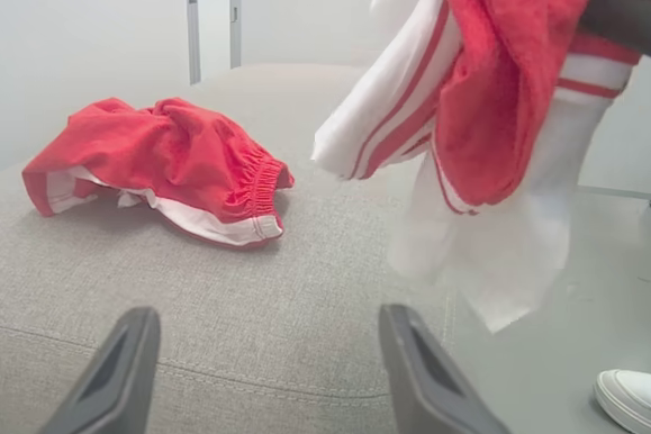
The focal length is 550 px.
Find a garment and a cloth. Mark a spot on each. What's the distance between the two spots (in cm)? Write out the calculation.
Garment: at (486, 91), depth ≈ 17.0 cm
Cloth: at (171, 155), depth ≈ 41.4 cm
Offset across the image ≈ 14.4 cm
Depth offset = 41.4 − 17.0 = 24.4 cm
Distance = √(offset across the image² + depth offset²) = √(14.4² + 24.4²) = 28.3 cm
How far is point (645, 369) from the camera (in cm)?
81.5
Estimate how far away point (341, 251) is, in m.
0.413
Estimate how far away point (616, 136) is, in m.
1.166
